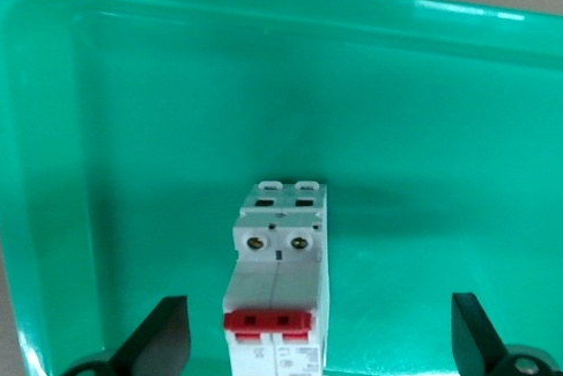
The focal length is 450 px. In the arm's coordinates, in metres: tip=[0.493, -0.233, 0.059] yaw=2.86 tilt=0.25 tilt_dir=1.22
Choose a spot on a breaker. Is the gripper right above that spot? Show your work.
Breaker: pixel (275, 300)
Where the gripper would land: (321, 292)
Offset right in the image ≈ -0.016 m
Offset up in the image ≈ -0.001 m
Image right, in the arm's axes = (cos(yaw), sin(yaw)) = (cos(2.86), sin(2.86)) = (-0.961, 0.278)
Image up, in the arm's axes = (-sin(yaw), cos(yaw)) = (-0.278, -0.961)
Move = offset right × image right + offset up × image up = -0.016 × (-0.961, 0.278) + (-0.001) × (-0.278, -0.961) = (0.016, -0.003) m
New position = tip + move = (0.493, -0.233) + (0.016, -0.003) = (0.509, -0.236) m
Distance to move = √(0.016² + (-0.003)²) = 0.016 m
Lined up (within 0.02 m)? 0.016 < 0.02, so yes
